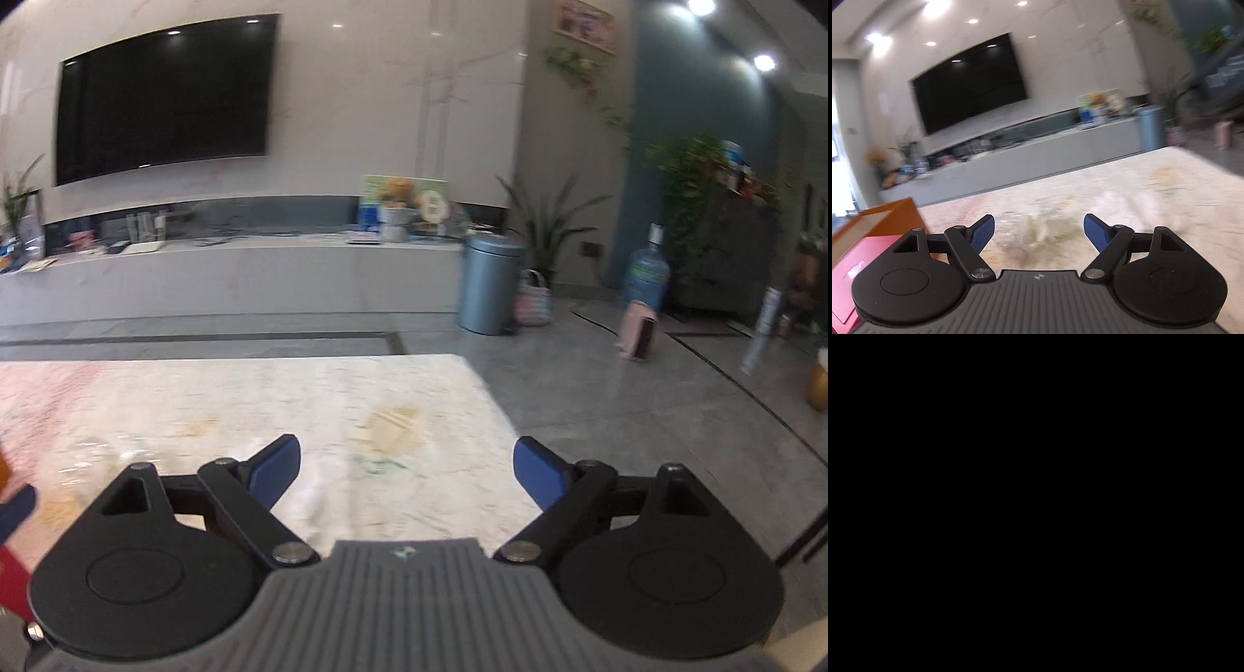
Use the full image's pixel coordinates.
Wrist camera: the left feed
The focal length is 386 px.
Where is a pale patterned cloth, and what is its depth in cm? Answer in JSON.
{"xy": [394, 408], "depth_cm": 41.4}
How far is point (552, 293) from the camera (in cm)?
205.0
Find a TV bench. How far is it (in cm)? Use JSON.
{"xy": [232, 268], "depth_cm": 143.1}
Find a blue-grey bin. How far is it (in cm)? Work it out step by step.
Pixel: (492, 284)
Edge pixels: (462, 282), (518, 287)
Size in the image = √((518 − 462)² + (287 − 282)²) = 56 px
Physical size ≈ 23.1 cm
Distance = focal length × physical size ÷ size in the image = 386 × 23.1 ÷ 56 = 159.2 cm
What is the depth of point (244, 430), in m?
0.357
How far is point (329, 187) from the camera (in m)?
1.586
